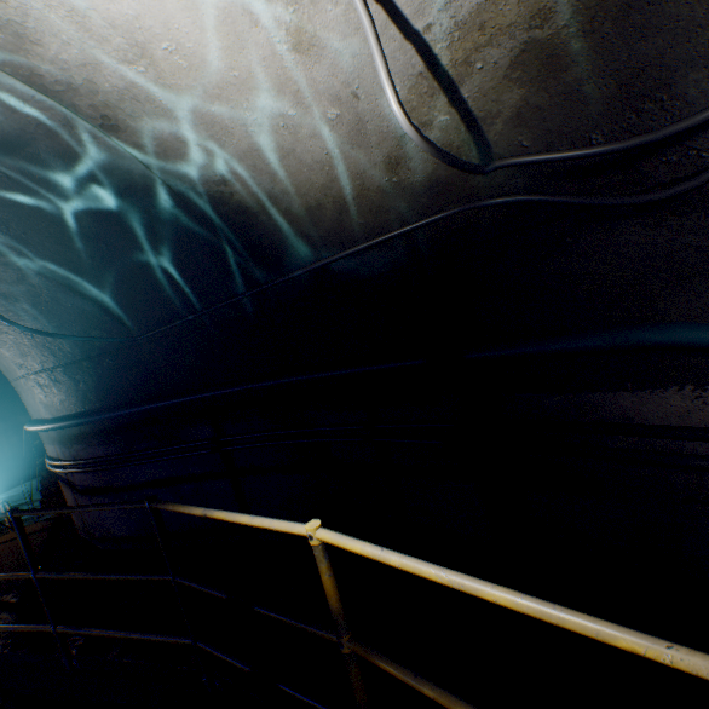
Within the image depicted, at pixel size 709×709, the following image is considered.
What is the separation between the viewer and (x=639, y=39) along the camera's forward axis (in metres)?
1.36

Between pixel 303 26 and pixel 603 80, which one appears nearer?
pixel 603 80

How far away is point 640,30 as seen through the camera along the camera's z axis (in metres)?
1.34

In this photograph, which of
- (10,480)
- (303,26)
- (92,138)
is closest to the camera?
(303,26)

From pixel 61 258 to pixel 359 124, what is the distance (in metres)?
2.90

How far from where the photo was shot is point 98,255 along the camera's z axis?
3270 millimetres

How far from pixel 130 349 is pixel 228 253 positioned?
5.37 ft

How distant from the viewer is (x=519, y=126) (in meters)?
1.71

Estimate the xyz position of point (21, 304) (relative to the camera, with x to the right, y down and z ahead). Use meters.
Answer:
(-3.19, -0.49, 3.70)

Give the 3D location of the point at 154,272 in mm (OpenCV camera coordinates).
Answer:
(-1719, -704, 3314)

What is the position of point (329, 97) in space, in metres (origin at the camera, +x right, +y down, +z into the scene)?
(-0.13, -1.31, 1.97)

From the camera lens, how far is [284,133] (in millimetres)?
2188

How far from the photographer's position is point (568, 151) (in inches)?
61.9

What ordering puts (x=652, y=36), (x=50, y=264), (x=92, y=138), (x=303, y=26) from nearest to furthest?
(x=652, y=36), (x=303, y=26), (x=92, y=138), (x=50, y=264)

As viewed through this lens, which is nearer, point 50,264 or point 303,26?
point 303,26

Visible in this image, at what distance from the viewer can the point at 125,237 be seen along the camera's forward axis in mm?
3107

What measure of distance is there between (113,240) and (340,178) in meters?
2.06

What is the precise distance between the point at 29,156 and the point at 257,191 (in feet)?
4.99

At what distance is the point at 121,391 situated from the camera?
159 inches

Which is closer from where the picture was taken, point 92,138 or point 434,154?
point 434,154

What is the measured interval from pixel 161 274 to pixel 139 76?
157cm

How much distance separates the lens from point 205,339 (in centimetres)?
357

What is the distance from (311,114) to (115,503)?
8.62ft
